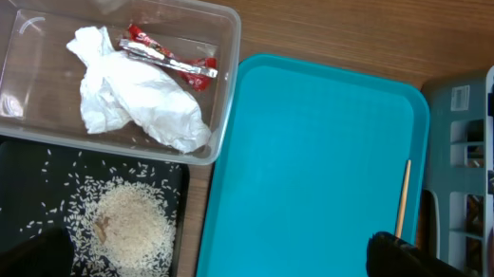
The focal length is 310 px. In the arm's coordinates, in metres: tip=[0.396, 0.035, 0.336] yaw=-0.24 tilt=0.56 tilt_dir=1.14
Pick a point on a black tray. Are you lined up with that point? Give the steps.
Black tray: at (6, 185)
Where the gripper would land: (192, 180)
Error right in the image ≈ -0.247 m
Error up in the image ≈ -0.009 m
Image right, in the arm's axes = (cos(yaw), sin(yaw)) = (cos(-0.24), sin(-0.24)) = (0.971, -0.238)
Image up, in the arm's axes = (-sin(yaw), cos(yaw)) = (0.238, 0.971)
Move = error right * image right + error up * image up = -0.247 * (0.971, -0.238) + (-0.009) * (0.238, 0.971) = (-0.242, 0.050) m
Goal = tip + move = (0.396, 0.035) + (-0.242, 0.050) = (0.154, 0.085) m
Length of the move = sqrt((-0.242)^2 + 0.050^2) = 0.247 m
Lined up (within 0.02 m)? 0.247 >= 0.02, so no
